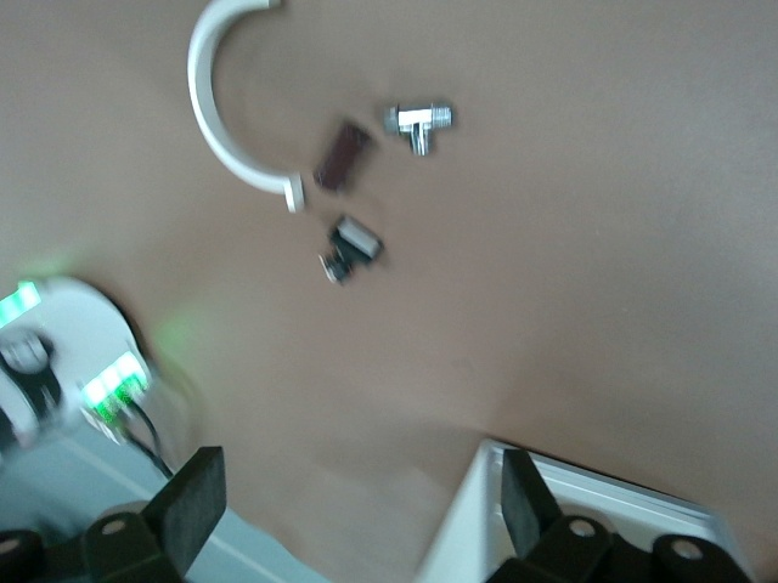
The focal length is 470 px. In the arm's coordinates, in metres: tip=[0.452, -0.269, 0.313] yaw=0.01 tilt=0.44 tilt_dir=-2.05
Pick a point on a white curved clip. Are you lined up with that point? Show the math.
White curved clip: pixel (247, 167)
Spot straight below the gripper: (454, 208)
Gap right in the picture ≈ -0.195 m
Gap up in the picture ≈ 0.037 m
Picture right, in the arm's axes = (cos(yaw), sin(yaw)) = (cos(0.01), sin(0.01)) = (1.000, 0.010)
Picture up, in the arm's axes = (-sin(yaw), cos(yaw)) = (-0.010, 1.000)
Move = gap right × picture right + gap up × picture up = -0.195 × (1.000, 0.010) + 0.037 × (-0.010, 1.000) = (-0.195, 0.035) m
Target = tip + move = (0.452, -0.269) + (-0.195, 0.035) = (0.257, -0.234) m
Length of the move = √((-0.195)² + 0.035²) = 0.198 m
Lined up (within 0.02 m)? 0.198 ≥ 0.02, so no
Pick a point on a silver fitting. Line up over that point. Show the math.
Silver fitting: pixel (415, 122)
Spot straight below the gripper: (454, 208)
Gap right in the picture ≈ -0.034 m
Gap up in the picture ≈ 0.079 m
Picture right, in the arm's axes = (cos(yaw), sin(yaw)) = (cos(0.01), sin(0.01)) = (1.000, 0.010)
Picture up, in the arm's axes = (-sin(yaw), cos(yaw)) = (-0.010, 1.000)
Move = gap right × picture right + gap up × picture up = -0.034 × (1.000, 0.010) + 0.079 × (-0.010, 1.000) = (-0.035, 0.079) m
Target = tip + move = (0.452, -0.269) + (-0.035, 0.079) = (0.417, -0.190) m
Length of the move = √((-0.035)² + 0.079²) = 0.086 m
Lined up already (within 0.02 m)? 0.086 ≥ 0.02, so no
